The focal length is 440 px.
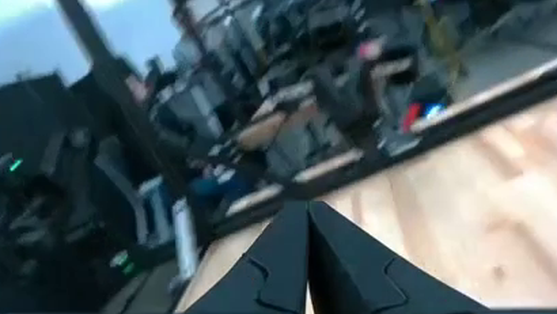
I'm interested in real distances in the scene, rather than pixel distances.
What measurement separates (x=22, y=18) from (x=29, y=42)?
0.197 meters

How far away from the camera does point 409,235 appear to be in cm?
56.3

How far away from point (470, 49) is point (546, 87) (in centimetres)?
366.4

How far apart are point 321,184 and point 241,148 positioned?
110.5 centimetres

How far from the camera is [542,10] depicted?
394.4 centimetres

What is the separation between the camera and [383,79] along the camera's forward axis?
0.563 metres

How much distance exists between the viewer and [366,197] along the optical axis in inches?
28.70

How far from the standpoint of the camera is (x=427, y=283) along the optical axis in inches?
2.64

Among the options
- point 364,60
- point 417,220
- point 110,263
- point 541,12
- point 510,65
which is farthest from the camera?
point 541,12

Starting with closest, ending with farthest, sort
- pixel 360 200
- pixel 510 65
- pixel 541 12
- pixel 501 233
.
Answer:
pixel 501 233
pixel 360 200
pixel 510 65
pixel 541 12

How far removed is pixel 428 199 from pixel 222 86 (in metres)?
1.871

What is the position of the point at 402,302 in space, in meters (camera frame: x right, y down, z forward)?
(0.017, 0.020, 0.061)

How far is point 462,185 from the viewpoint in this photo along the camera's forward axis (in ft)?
2.007

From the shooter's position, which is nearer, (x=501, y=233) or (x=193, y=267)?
(x=501, y=233)

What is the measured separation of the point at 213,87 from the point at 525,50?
8.777 feet

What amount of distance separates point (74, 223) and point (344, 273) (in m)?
0.930

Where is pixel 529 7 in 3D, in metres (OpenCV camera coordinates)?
(2.184, -1.303, 3.836)

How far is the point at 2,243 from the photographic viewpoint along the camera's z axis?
0.685 m

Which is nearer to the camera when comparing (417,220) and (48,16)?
(417,220)

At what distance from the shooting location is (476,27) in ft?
12.863

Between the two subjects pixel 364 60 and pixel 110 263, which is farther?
pixel 110 263

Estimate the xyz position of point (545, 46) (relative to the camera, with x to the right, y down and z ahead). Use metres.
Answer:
(2.083, -0.859, 3.442)

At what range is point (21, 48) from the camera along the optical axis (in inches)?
139.42
